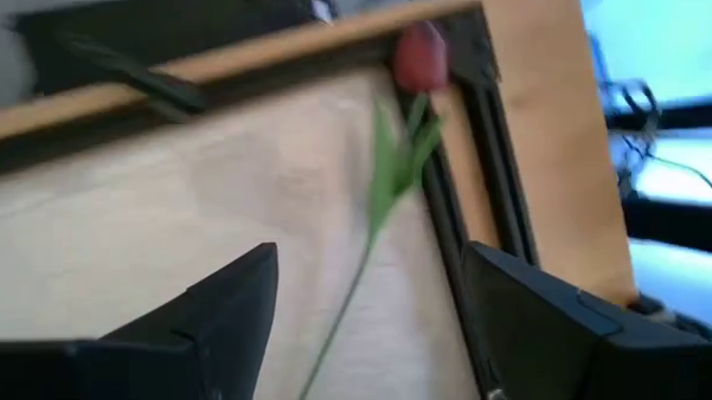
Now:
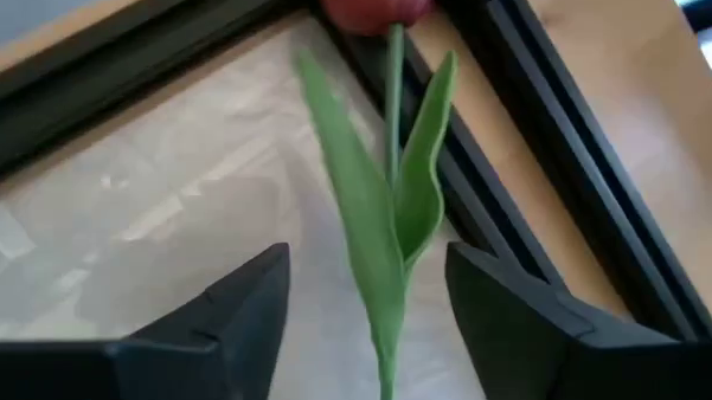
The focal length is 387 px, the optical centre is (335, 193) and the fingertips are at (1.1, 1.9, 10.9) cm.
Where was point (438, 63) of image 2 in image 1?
[442, 112]
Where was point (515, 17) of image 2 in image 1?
[490, 101]
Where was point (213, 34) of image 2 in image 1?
[330, 70]
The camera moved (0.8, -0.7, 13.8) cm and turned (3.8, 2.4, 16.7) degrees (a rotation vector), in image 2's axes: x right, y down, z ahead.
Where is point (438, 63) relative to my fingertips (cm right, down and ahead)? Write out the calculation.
In image 1: (442, 112)
Lens distortion: small
With the camera's turn undone = (442, 112) rotated by (-3.8, -2.4, -16.7) degrees = (400, 114)
Disparity in y = 114 - 63 = 51 px
Pixels from centre = 114 - 193 = -79 px
Depth = (focal length * move down - pixels from centre * move ahead) / disparity = (387 * (-0.7) - (-79) * 13.8) / 51 = (-270.9 - (-1090.2)) / 51 = 819.3 / 51 = 16.1 cm
Right of the camera = (x - centre x) * depth / focal length = (438 - 335) * 16.1 / 387 = 4.3 cm
Down from the camera = (y - centre y) * depth / focal length = (63 - 193) * 16.1 / 387 = -5.4 cm
From the fingertips = (right, down, depth) - fingertips = (4.3, -5.4, 16.1) - (1.1, 1.9, 10.9) = (3.2, -7.3, 5.2) cm
Between the fingers? no
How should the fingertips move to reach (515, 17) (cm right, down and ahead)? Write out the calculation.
In image 1: (490, 101)
Lens distortion: small
With the camera's turn undone = (490, 101) rotated by (-3.8, -2.4, -16.7) degrees = (441, 92)
Disparity in y = 92 - 17 = 75 px
Pixels from centre = 92 - 193 = -101 px
Depth = (focal length * move down - pixels from centre * move ahead) / disparity = (387 * (-0.7) - (-101) * 13.8) / 75 = (-270.9 - (-1393.8)) / 75 = 1122.9 / 75 = 15.0 cm
Right of the camera = (x - centre x) * depth / focal length = (515 - 335) * 15.0 / 387 = 7.0 cm
Down from the camera = (y - centre y) * depth / focal length = (17 - 193) * 15.0 / 387 = -6.8 cm
From the fingertips = (right, down, depth) - fingertips = (7.0, -6.8, 15.0) - (1.1, 1.9, 10.9) = (5.9, -8.7, 4.1) cm
Between the fingers? no
